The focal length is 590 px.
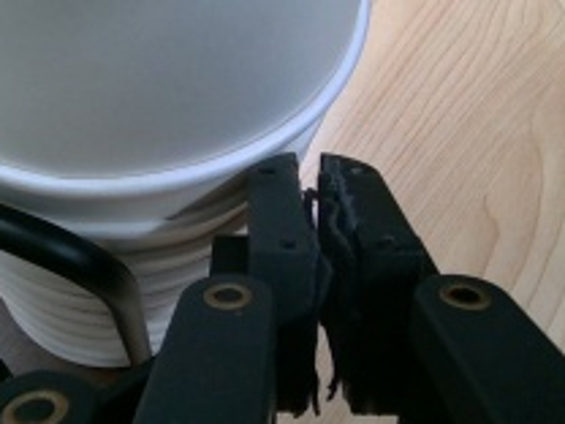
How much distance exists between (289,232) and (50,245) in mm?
39

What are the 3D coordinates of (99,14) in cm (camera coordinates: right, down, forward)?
(-2.3, -2.4, 7.0)

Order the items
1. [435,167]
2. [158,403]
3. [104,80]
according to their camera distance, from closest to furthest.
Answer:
[158,403] < [104,80] < [435,167]

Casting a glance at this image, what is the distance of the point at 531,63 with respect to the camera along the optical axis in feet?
1.020

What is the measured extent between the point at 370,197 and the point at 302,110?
18 mm

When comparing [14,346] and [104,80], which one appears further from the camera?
[14,346]

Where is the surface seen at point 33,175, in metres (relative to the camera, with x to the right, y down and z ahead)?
(-0.040, -0.006, 0.093)

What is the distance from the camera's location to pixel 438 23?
311 millimetres

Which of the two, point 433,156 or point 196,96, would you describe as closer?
point 196,96

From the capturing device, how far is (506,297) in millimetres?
74

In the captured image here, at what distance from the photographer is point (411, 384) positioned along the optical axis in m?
0.084

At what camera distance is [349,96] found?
278 millimetres

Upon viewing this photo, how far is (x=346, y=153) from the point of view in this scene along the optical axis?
0.864 ft

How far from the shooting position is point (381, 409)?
0.088 metres

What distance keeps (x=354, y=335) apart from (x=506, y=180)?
0.213 metres

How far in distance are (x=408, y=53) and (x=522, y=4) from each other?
8.5 cm

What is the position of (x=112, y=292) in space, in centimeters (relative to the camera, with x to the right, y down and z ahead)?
(-3.1, 1.5, 10.6)

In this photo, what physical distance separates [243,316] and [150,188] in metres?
0.038

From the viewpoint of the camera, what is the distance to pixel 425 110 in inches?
11.16

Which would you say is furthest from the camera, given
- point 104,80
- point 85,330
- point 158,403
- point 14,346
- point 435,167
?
point 435,167

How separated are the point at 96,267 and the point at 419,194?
0.616 feet

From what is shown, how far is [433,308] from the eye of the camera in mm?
72
